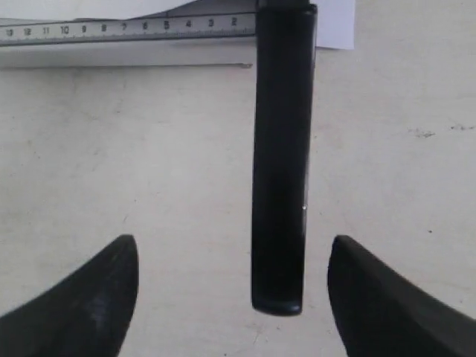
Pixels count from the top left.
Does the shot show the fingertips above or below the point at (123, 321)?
above
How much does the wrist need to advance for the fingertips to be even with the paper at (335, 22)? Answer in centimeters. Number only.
9.3
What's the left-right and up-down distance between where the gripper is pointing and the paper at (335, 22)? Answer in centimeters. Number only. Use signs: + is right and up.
(5.2, 7.5)
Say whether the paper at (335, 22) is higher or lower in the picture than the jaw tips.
higher
